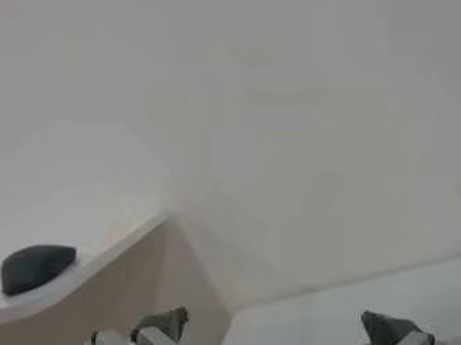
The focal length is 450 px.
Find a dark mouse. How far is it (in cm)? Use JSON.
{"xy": [36, 262], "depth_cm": 52.2}
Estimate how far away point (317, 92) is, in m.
0.67
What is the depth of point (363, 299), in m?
0.67
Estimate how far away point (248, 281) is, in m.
0.78
